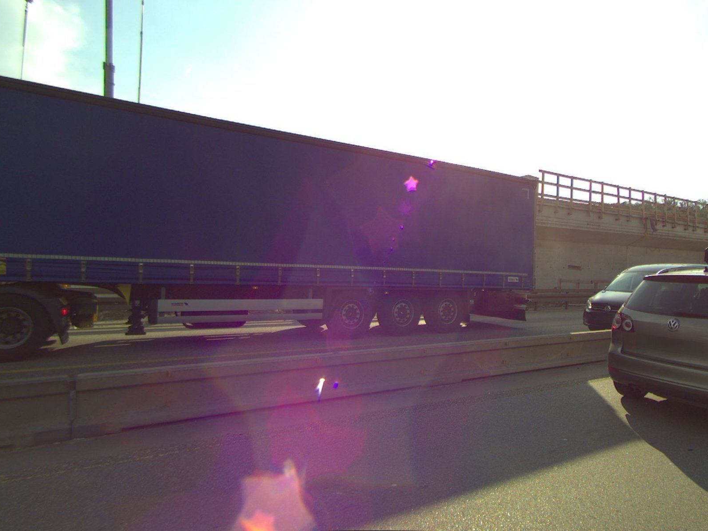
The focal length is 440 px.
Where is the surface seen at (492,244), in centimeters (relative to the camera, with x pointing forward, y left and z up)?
(1111, -359, 53)

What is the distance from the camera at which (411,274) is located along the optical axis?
999 centimetres

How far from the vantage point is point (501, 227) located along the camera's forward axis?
37.0ft

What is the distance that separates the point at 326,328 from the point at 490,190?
5394mm

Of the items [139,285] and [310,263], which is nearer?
[139,285]

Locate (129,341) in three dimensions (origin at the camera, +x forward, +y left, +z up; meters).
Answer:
(7.65, 3.80, -1.25)

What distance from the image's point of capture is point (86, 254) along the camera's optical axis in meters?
7.12

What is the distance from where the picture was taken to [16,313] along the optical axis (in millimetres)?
6966

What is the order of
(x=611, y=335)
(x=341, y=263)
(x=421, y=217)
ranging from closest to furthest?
(x=611, y=335), (x=341, y=263), (x=421, y=217)

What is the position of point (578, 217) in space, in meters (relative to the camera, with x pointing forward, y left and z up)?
(23.35, -12.36, 2.52)

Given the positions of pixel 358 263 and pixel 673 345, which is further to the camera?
pixel 358 263

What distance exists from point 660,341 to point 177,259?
7.07 meters

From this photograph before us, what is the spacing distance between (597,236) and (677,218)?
7673 millimetres

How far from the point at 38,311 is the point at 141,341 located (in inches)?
61.6

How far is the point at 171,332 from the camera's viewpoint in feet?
30.5

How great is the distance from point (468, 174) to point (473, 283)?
8.66ft

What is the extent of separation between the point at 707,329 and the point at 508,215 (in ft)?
26.3

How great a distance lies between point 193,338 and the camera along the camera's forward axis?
828cm

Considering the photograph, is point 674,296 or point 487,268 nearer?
point 674,296

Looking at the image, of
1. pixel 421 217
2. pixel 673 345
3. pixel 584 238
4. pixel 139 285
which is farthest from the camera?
pixel 584 238

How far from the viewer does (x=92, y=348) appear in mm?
7450

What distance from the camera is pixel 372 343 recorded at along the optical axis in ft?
27.9

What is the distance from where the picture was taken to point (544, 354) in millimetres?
6740
